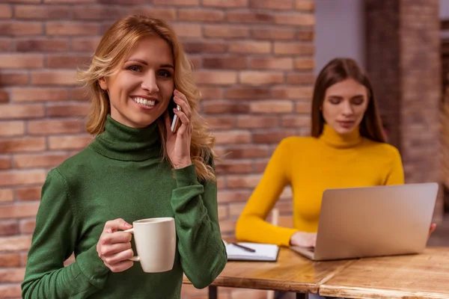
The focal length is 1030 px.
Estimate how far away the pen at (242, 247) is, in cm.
289.7
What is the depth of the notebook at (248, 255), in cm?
285.9
